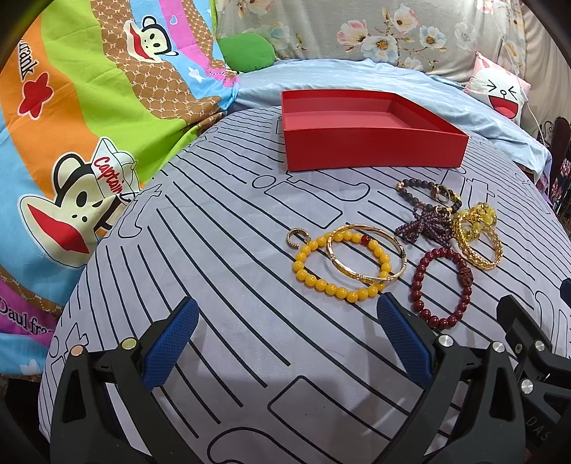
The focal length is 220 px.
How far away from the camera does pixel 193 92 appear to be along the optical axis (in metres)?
0.44

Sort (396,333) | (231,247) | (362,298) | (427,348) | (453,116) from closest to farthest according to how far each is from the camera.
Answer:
(427,348) → (396,333) → (362,298) → (231,247) → (453,116)

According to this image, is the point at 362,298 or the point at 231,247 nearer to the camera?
the point at 362,298

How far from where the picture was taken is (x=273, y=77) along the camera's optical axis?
59.3 cm

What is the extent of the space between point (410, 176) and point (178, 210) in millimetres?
258

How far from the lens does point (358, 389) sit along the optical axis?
9.2cm

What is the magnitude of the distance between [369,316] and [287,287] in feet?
0.19

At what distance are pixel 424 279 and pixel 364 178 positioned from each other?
126 mm

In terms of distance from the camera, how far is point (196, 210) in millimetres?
207

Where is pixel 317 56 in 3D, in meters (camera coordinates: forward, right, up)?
(0.961, 0.182, 1.012)

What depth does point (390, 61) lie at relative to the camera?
0.88 meters

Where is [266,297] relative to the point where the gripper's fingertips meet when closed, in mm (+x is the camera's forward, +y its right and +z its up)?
(8, -12, -8)

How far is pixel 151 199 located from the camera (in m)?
0.23

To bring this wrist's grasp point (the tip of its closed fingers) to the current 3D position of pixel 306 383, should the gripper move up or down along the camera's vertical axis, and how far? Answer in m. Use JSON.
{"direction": "down", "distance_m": 0.048}

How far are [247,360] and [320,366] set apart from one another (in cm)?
4.2

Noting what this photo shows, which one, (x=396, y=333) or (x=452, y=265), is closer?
(x=396, y=333)

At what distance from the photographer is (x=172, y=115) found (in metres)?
0.37

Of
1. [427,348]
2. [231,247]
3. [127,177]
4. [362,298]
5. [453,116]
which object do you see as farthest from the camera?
[453,116]

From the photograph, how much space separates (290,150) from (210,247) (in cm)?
12.5

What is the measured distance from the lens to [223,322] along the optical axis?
0.423 feet

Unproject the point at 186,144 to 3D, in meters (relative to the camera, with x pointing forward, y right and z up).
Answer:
(0.373, -0.193, 0.170)

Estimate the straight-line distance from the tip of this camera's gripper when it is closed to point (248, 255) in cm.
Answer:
4.7

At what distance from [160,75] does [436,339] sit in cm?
59.5

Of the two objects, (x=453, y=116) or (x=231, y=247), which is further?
(x=453, y=116)

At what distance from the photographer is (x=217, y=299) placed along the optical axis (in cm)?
14.1

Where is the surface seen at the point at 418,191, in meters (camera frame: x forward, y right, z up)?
(0.198, 0.140, 0.042)

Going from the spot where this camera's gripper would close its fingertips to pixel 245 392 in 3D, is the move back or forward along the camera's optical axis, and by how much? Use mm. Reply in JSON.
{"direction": "back", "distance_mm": 33}
